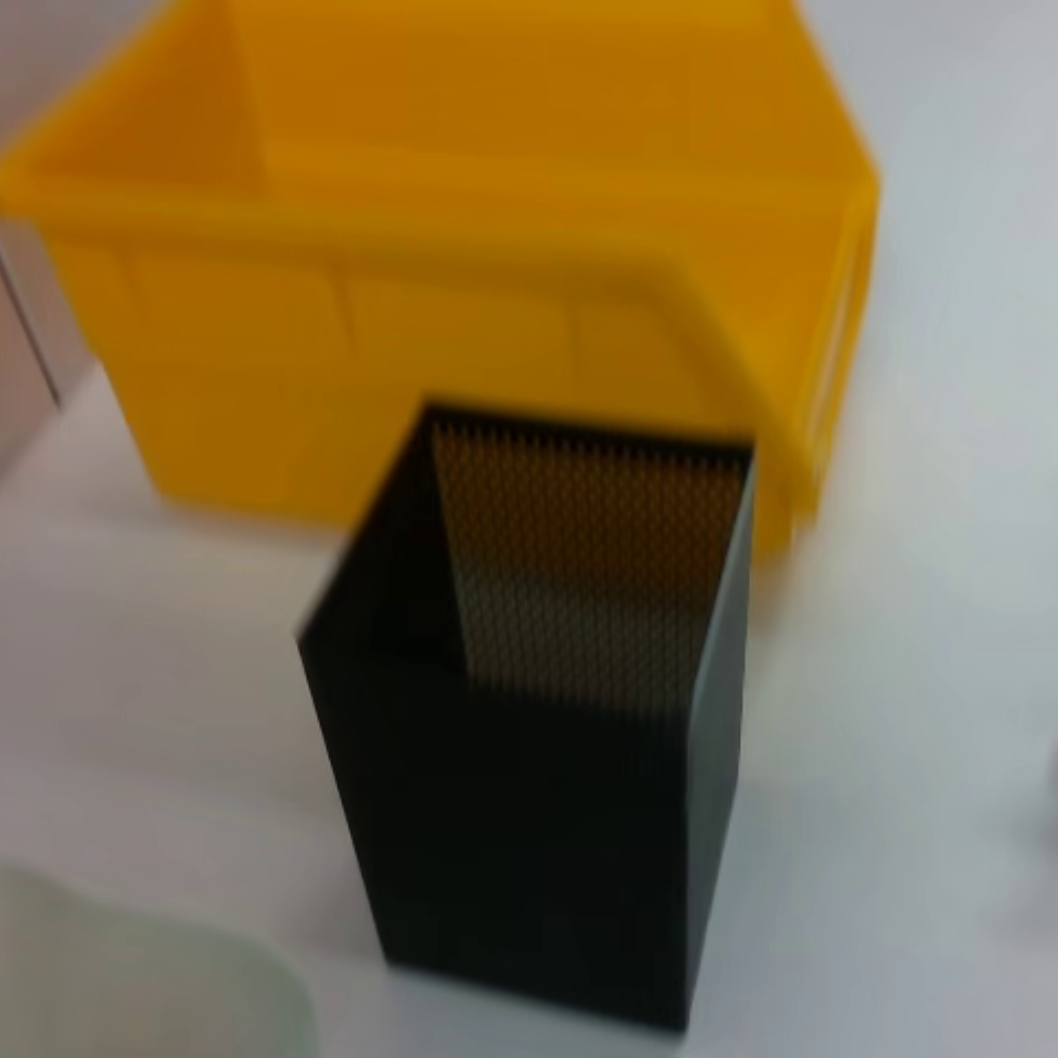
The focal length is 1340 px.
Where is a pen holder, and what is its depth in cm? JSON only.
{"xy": [549, 772], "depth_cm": 24.3}
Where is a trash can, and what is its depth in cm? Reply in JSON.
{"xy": [397, 289], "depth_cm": 33.5}
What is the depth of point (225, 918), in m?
0.318
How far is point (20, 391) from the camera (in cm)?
45.8
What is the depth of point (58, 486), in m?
0.436
